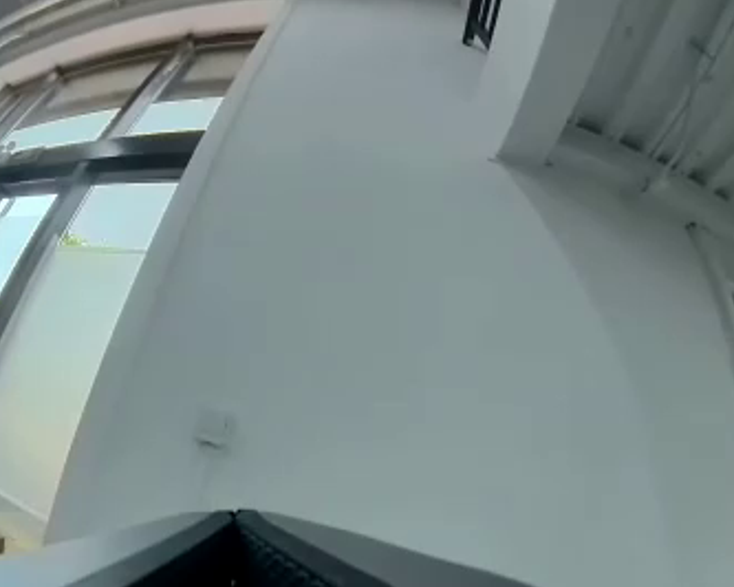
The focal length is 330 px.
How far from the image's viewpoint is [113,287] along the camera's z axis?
1.156 m

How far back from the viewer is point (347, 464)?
701 millimetres

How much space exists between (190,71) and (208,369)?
9.432 feet

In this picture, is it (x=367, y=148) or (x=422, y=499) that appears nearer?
(x=422, y=499)

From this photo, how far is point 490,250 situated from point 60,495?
138.7 centimetres

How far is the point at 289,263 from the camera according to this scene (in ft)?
3.115

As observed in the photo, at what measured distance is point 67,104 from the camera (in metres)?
2.133

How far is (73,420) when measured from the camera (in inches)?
33.07

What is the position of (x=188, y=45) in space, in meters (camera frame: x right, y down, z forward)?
(-1.401, -2.384, 2.488)

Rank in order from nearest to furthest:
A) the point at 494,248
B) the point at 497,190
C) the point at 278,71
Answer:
the point at 494,248, the point at 497,190, the point at 278,71

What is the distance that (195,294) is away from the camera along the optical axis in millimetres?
854

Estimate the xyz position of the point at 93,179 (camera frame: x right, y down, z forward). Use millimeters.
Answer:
(-1534, -763, 1512)

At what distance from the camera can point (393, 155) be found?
4.121 ft

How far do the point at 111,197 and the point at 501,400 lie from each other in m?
1.993

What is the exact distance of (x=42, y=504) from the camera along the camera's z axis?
65.8cm

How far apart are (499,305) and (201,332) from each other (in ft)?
2.699

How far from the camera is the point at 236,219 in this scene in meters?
1.012

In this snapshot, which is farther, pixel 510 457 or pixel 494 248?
pixel 494 248

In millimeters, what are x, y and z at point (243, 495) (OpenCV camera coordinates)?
(-246, 448, 619)

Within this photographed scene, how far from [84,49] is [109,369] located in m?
3.986

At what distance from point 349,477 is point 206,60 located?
336.0 centimetres

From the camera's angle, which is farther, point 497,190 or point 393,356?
point 497,190

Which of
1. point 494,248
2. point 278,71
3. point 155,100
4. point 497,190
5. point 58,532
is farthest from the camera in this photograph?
point 155,100
